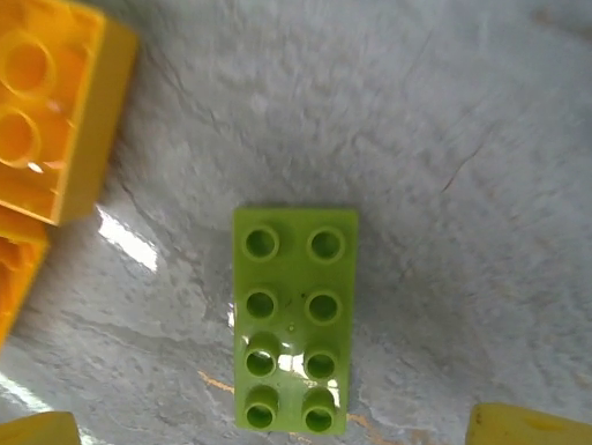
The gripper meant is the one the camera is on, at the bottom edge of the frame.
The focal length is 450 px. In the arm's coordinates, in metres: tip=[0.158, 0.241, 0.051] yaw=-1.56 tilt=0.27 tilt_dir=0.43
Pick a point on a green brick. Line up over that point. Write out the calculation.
Green brick: at (293, 253)
Where the gripper would land: (284, 365)
Error right in the image ~ 0.002 m
Error up in the image ~ 0.032 m
Image right, in the arm's axes = (cos(yaw), sin(yaw)) = (cos(-1.56), sin(-1.56)) = (0.011, -1.000)
Image up, in the arm's axes = (-sin(yaw), cos(yaw)) = (1.000, 0.011)
Move = error right * image right + error up * image up = 0.002 * (0.011, -1.000) + 0.032 * (1.000, 0.011) = (0.032, -0.002) m
Target = tip + move = (0.158, 0.241) + (0.032, -0.002) = (0.190, 0.239) m
Distance to move = sqrt(0.032**2 + (-0.002)**2) = 0.032 m
Lined up to begin with (within 0.02 m)? 0.032 >= 0.02, so no
